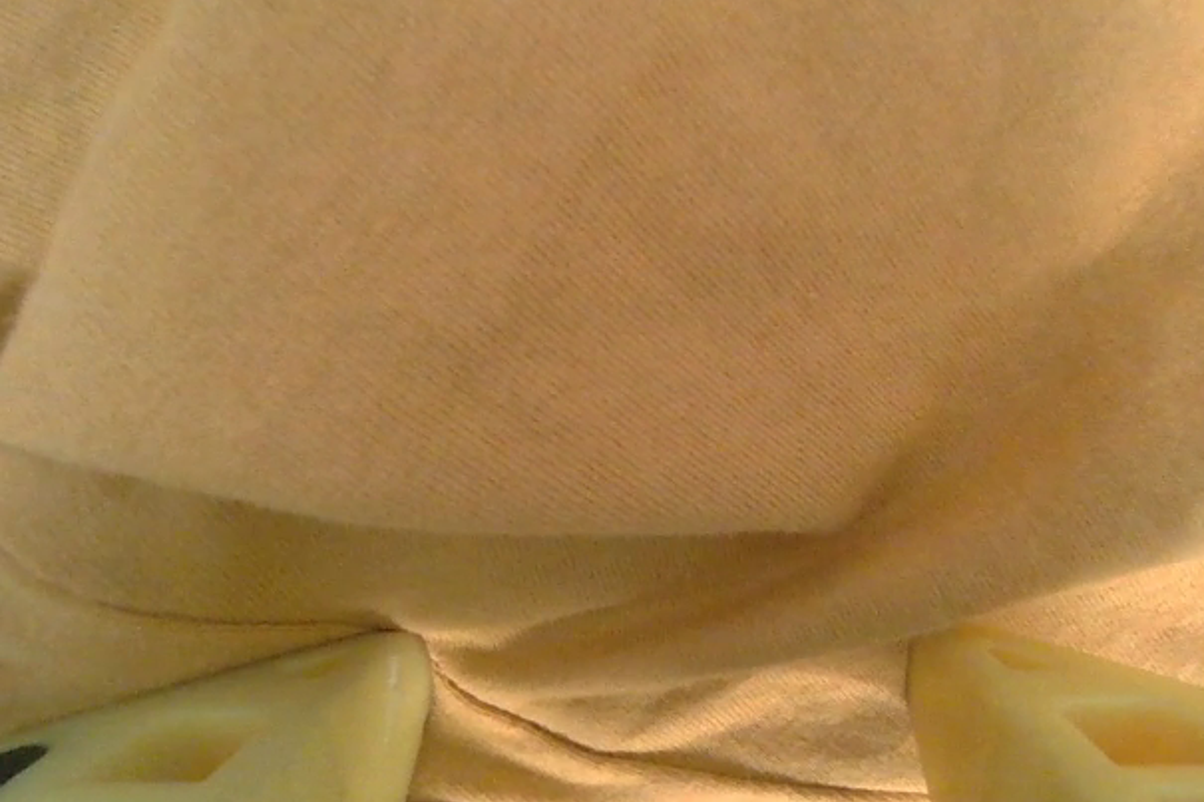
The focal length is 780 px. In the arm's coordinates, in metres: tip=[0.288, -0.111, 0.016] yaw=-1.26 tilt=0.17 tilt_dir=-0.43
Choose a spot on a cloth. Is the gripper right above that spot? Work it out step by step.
Cloth: at (669, 303)
Going straight down, the gripper lands at: (657, 667)
Offset right in the image: about 0.000 m
Offset up in the image: about 0.046 m
Image right, in the arm's axes = (cos(yaw), sin(yaw)) = (cos(-1.26), sin(-1.26)) = (0.306, -0.952)
Image up, in the arm's axes = (-sin(yaw), cos(yaw)) = (0.952, 0.306)
Move = offset right * image right + offset up * image up = 0.000 * (0.306, -0.952) + 0.046 * (0.952, 0.306) = (0.044, 0.014) m
Goal = tip + move = (0.288, -0.111) + (0.044, 0.014) = (0.332, -0.097) m
Length of the move = sqrt(0.044^2 + 0.014^2) = 0.046 m
Lined up (within 0.02 m)? 0.046 >= 0.02, so no
